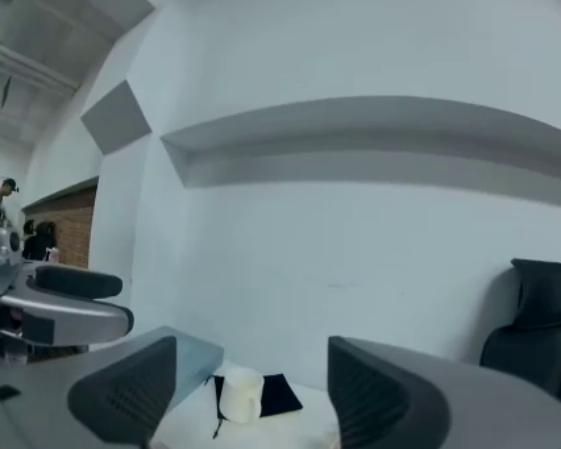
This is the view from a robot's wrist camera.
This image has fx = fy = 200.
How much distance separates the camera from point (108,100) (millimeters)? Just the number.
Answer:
503
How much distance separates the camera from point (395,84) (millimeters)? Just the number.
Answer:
391
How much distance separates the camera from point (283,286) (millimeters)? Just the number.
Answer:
566
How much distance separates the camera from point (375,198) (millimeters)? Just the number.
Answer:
532
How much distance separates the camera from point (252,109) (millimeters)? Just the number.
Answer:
490
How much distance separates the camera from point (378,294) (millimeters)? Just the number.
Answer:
494
